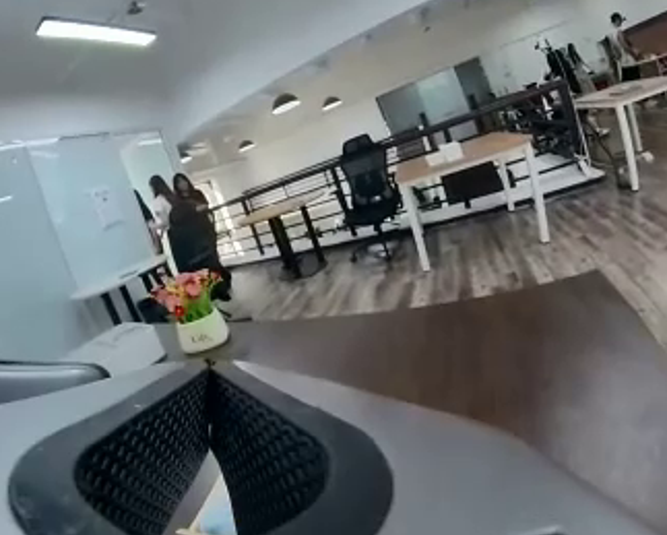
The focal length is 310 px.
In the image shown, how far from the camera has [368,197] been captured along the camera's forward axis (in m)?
3.230

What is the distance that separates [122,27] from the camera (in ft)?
5.581

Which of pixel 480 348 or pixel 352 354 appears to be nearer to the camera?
pixel 480 348

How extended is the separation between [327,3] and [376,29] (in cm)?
60.7

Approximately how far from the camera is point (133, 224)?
302.7 cm

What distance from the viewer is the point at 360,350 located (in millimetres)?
593

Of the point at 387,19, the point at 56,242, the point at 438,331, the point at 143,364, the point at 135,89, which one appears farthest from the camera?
the point at 135,89

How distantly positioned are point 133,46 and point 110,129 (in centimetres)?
132.8

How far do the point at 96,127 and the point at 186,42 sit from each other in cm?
174.8

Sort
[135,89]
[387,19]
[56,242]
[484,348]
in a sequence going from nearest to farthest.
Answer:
1. [484,348]
2. [56,242]
3. [387,19]
4. [135,89]

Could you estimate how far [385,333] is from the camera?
2.045 feet

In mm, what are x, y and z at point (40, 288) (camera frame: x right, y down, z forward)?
(-2529, 316, 1993)

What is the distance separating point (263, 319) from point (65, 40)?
366.3 cm

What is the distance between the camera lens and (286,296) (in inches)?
113.90

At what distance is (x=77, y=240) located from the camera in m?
2.375

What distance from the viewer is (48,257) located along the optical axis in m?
2.081

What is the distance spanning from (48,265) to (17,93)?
1902 millimetres

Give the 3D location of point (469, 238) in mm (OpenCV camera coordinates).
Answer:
(1184, -218, 2823)

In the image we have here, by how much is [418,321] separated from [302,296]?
2.188 m

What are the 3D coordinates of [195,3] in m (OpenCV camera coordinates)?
(-1.423, -3.196, 2.685)

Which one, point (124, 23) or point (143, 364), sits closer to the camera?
point (143, 364)

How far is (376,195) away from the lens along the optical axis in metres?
3.195

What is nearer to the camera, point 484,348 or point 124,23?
point 484,348
